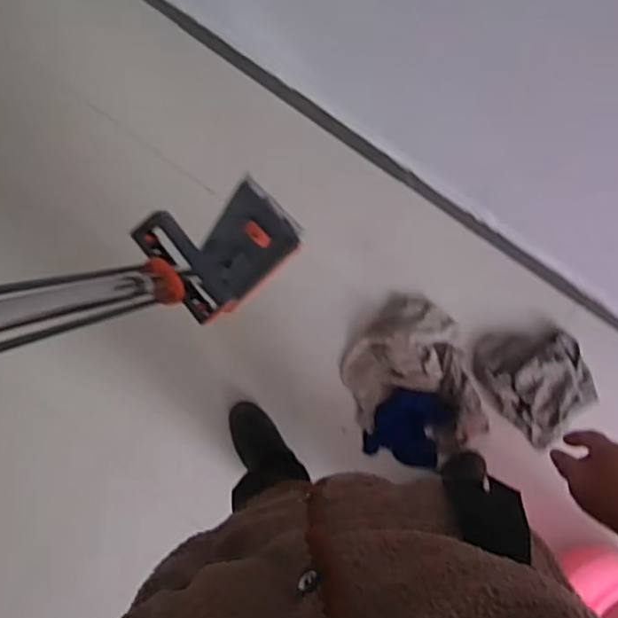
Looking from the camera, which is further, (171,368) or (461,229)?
(171,368)

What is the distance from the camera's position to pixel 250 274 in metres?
0.948

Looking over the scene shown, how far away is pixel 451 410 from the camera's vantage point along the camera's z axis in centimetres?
124.8

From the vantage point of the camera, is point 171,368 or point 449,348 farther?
point 171,368

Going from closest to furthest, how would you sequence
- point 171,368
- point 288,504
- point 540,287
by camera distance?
point 288,504 → point 540,287 → point 171,368

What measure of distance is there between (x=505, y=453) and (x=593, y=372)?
253 millimetres

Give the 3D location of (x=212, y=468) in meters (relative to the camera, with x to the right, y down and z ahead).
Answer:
(-0.212, 0.351, 1.348)

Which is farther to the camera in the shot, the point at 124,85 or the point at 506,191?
the point at 124,85

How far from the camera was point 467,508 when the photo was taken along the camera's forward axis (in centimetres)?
125.0

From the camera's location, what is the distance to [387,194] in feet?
4.262

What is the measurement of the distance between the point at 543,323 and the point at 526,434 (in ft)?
0.744

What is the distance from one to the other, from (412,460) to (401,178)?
0.582 m

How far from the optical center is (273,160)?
1328 mm

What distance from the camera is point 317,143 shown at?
1.296 meters

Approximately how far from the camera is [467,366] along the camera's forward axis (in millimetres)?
1251

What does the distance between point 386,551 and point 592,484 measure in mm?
279

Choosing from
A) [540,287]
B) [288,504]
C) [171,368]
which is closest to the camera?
[288,504]

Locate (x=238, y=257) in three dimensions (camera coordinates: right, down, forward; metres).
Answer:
(-0.105, -0.077, 0.932)

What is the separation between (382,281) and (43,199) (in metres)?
0.908

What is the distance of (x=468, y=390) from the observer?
124.8 cm

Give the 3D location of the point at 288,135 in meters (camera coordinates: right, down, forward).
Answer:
(-0.043, -0.365, 1.309)

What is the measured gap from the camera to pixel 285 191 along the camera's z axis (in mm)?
1338

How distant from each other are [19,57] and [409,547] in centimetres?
156.1
